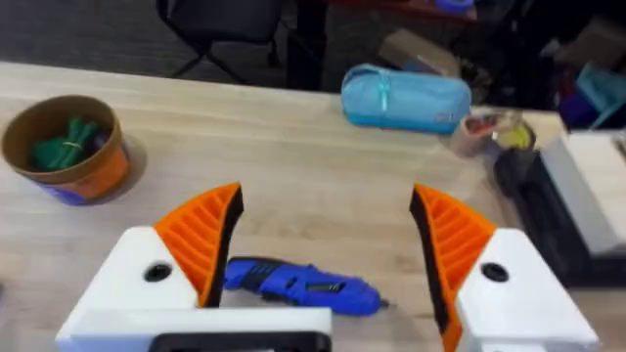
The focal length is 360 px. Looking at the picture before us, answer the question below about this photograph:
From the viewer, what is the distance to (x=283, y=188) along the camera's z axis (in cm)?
58.0

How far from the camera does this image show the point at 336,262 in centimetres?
51.9

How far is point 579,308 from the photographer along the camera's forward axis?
51.4cm

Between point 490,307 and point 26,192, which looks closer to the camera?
point 490,307

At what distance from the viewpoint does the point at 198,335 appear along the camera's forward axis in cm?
10.0

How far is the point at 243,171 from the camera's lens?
1.939 feet

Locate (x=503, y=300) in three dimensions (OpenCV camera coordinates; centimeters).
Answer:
(6.1, 4.3, 11.7)

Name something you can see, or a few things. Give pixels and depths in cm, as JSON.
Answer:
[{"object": "dark floor", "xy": [88, 28], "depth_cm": 200.9}, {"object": "black chair", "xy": [220, 23], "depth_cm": 133.8}]

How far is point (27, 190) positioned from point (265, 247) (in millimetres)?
368

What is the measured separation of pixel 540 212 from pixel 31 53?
235.7 centimetres

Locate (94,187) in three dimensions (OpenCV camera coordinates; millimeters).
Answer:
(-314, 23, 503)

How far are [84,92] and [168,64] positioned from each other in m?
1.376

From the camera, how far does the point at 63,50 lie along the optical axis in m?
1.897

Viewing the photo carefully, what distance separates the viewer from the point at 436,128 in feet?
2.204

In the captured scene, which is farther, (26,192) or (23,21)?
(23,21)

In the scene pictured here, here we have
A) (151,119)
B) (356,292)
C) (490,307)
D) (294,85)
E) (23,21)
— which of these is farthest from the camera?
(23,21)

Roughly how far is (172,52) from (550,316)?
2.155 meters

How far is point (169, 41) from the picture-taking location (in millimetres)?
2009
